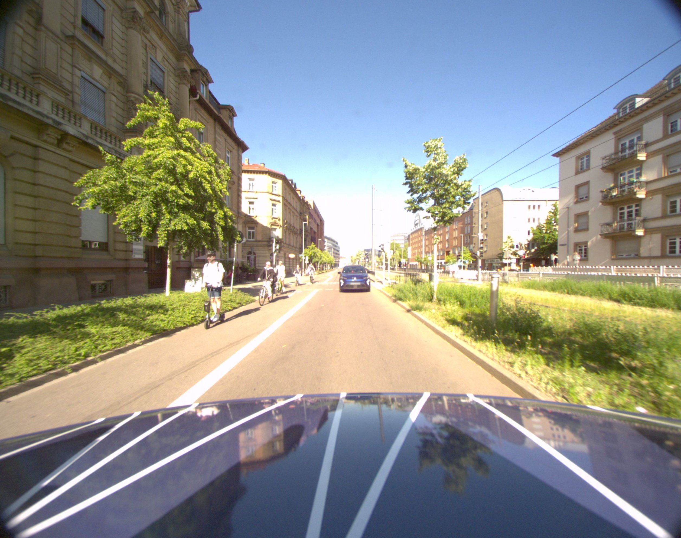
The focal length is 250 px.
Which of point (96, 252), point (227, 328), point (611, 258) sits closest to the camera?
point (227, 328)

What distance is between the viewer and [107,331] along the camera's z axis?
529cm

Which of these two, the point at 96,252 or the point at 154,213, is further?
the point at 96,252

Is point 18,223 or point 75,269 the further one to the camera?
point 75,269

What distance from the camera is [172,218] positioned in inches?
323

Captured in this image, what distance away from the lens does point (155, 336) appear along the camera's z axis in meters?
5.68

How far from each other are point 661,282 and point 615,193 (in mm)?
18279

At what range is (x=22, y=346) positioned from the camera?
4.19 m

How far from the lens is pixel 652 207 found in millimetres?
19980

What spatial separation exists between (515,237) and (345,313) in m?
57.5

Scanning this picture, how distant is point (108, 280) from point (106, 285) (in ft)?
0.98

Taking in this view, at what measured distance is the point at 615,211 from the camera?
22.8 m

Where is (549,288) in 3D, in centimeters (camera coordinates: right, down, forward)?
(1255, 118, 1458)

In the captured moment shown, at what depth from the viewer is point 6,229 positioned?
8055mm

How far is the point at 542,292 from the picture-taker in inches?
585

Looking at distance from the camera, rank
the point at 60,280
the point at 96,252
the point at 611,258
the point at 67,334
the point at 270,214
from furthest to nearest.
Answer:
the point at 270,214 > the point at 611,258 > the point at 96,252 > the point at 60,280 > the point at 67,334

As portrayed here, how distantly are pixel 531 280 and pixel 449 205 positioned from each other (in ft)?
49.3

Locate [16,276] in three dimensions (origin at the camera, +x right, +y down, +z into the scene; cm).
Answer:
(-1056, 24, 820)

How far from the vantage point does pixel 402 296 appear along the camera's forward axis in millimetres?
9739

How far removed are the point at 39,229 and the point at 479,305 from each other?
1504 cm

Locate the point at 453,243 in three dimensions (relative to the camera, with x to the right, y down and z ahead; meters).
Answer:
(36.71, -8.32, 79.14)

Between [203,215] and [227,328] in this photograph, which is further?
[203,215]

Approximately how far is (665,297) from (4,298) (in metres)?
22.4
